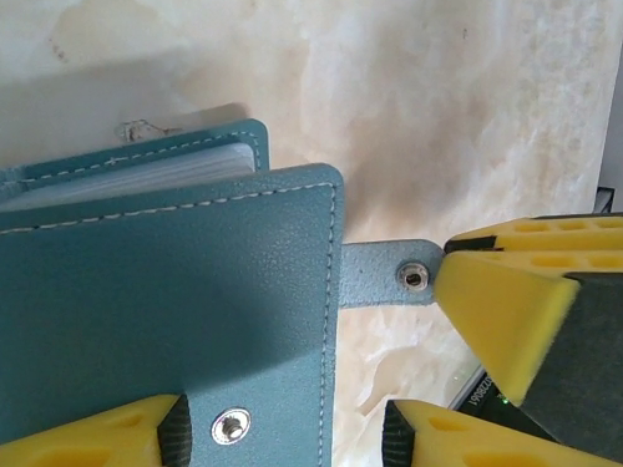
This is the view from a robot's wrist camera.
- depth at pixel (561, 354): 12cm
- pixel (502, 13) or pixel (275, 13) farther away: pixel (502, 13)
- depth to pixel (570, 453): 7cm
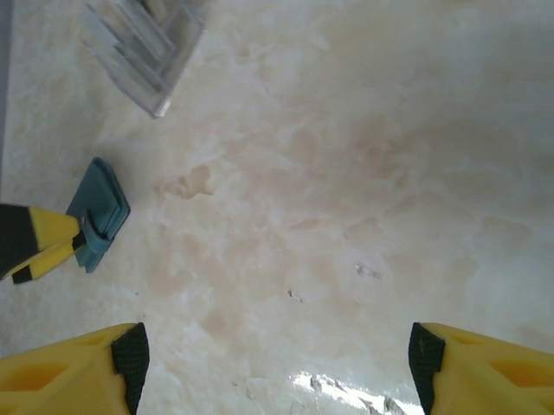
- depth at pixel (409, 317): 18cm
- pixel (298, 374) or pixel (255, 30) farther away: pixel (255, 30)
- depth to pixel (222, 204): 26cm
